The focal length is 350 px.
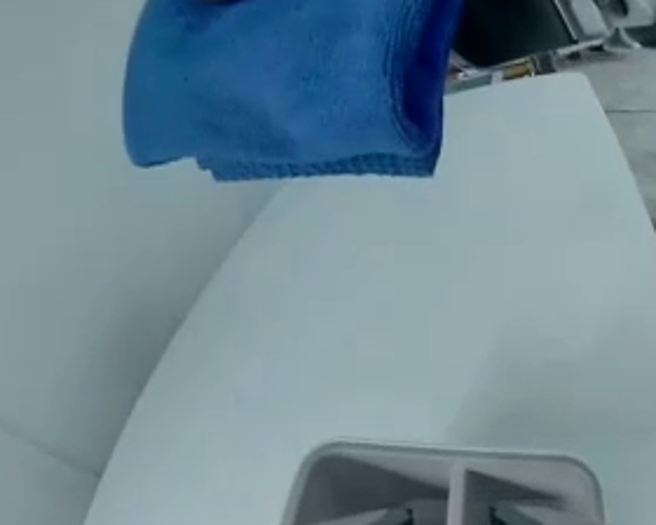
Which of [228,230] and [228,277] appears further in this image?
[228,230]

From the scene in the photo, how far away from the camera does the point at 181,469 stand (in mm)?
351

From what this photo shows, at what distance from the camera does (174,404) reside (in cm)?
45.2

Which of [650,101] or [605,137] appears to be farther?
[650,101]

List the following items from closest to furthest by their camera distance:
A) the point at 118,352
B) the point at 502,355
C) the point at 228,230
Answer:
1. the point at 502,355
2. the point at 118,352
3. the point at 228,230

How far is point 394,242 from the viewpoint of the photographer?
415mm

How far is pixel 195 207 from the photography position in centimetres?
76.8

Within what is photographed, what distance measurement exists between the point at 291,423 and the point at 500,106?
626mm

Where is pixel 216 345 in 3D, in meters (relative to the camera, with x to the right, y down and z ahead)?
(-0.153, 0.107, 0.483)

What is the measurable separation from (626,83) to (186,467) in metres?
3.03

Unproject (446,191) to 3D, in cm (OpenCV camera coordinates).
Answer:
(14.7, -9.6, 44.2)

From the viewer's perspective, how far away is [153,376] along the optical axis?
0.57 meters

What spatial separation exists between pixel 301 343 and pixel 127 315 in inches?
16.02

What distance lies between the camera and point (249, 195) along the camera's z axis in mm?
884

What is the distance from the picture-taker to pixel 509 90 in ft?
2.11

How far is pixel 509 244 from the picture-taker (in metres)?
0.30

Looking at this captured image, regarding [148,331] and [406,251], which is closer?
[406,251]

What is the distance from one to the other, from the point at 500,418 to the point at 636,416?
3.40 inches

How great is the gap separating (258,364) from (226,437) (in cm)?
8.5

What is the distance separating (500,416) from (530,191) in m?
0.27

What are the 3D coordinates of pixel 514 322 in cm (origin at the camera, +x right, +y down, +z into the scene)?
(13.9, 4.3, 23.9)

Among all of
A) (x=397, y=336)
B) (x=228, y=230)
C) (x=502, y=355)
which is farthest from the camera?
(x=228, y=230)

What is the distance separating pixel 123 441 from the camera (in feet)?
1.59
